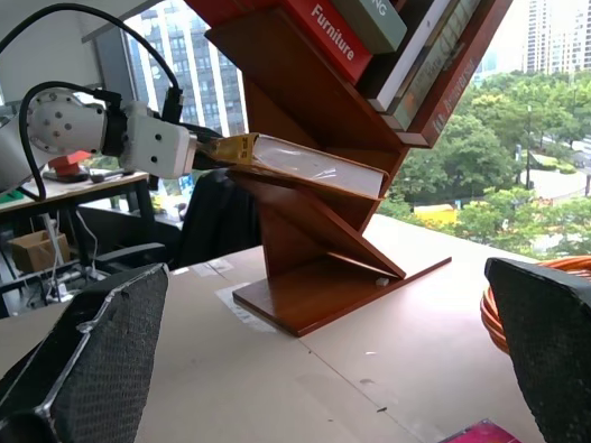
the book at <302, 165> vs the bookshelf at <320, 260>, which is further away The bookshelf.
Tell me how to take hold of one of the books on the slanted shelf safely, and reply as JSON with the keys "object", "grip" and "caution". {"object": "book", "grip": "pinch it firmly by the covers near the spine", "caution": "pull it out slowly so the neighbouring books don't slide"}
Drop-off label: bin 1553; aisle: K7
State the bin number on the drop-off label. The drop-off label gives bin 1553.
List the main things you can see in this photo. Bookshelf, books, robot arm, table, basket, office chair, windows, trees
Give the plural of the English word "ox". Oxen
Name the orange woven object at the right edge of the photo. It looks like a woven basket, partly hidden behind the black gripper finger.
